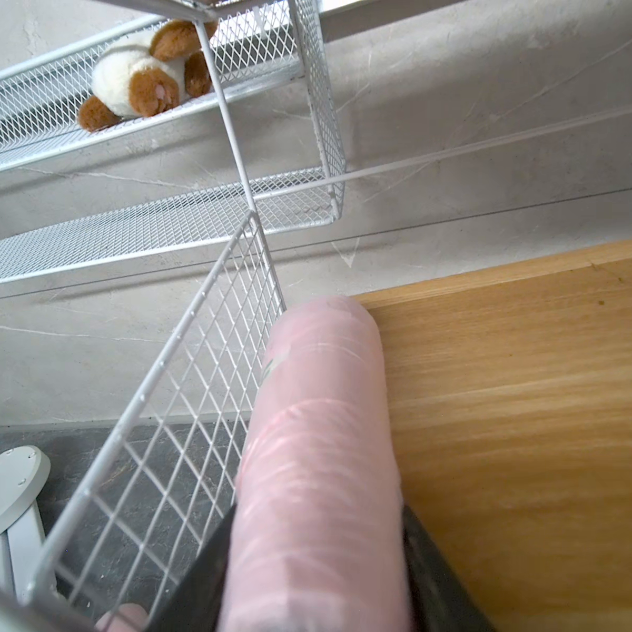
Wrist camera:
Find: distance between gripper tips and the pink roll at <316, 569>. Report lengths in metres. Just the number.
0.032
